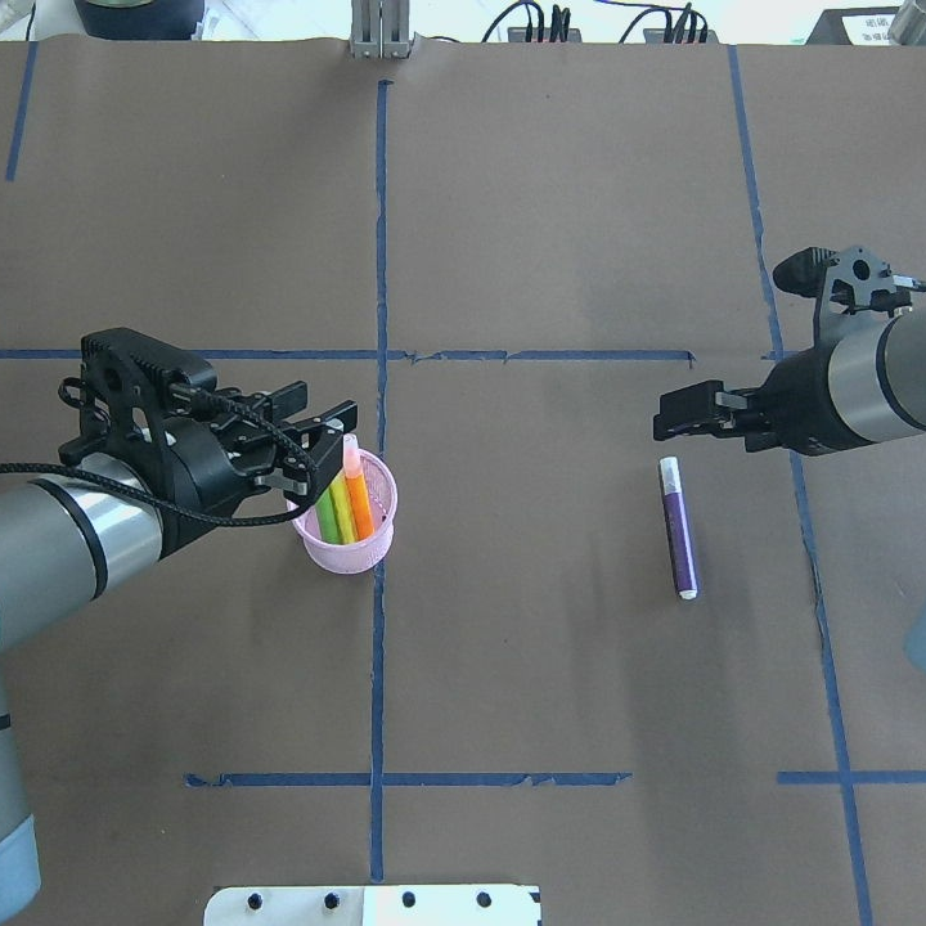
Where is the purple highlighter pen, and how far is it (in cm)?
(675, 513), 83.3 cm
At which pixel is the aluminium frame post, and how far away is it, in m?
(378, 28), 0.995 m
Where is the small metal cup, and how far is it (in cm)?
(916, 22), 107.6 cm
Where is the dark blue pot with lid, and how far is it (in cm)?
(103, 18), 110.9 cm
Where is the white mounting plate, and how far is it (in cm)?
(229, 904), 71.0 cm
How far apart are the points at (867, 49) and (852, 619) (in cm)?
67.6
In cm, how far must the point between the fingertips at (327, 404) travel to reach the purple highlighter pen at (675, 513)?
36.5
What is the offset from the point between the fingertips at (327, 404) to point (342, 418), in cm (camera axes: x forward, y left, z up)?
-3.1, -1.3, -1.2
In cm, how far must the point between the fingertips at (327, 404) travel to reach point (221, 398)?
7.7
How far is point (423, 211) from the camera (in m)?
0.958
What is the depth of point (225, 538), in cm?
82.9
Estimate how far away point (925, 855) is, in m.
0.739
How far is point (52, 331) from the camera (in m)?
0.901
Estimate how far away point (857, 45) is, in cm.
105.0
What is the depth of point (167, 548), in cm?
54.5
